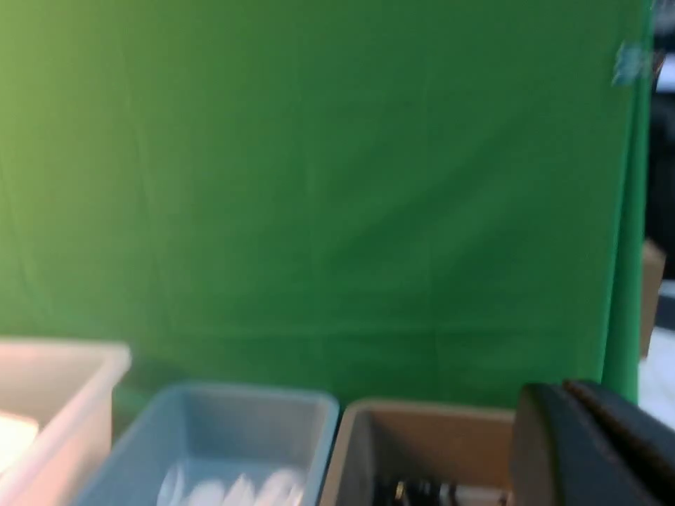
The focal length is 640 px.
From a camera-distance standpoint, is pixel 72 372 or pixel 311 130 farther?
pixel 72 372

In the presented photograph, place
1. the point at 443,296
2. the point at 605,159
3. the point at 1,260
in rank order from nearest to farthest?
1. the point at 605,159
2. the point at 443,296
3. the point at 1,260

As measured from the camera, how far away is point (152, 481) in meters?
0.733

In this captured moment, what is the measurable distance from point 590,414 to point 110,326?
780 millimetres

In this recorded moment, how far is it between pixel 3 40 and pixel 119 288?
0.306 metres

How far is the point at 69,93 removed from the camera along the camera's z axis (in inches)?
28.02

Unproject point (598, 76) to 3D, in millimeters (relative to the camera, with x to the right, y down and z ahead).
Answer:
(243, -164, 604)

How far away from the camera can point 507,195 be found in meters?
0.658

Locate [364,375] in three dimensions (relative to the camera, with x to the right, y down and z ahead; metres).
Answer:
(0.032, 0.147, 0.761)

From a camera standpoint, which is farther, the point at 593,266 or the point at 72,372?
the point at 72,372

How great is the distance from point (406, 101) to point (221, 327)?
34.6cm

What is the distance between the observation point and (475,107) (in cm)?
63.5

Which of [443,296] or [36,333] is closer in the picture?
[443,296]

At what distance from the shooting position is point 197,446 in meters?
0.800

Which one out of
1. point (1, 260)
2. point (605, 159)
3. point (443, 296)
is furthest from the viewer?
point (1, 260)

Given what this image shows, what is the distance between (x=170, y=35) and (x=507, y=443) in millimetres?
581

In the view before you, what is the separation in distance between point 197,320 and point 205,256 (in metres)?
0.087

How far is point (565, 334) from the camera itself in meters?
0.697

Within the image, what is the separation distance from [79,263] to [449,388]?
47.3 cm

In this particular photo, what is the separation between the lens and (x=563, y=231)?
0.660 m

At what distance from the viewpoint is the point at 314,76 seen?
654mm

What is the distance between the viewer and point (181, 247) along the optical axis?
74.9 centimetres

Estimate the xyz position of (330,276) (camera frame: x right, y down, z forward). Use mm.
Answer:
(-8, 27, 726)
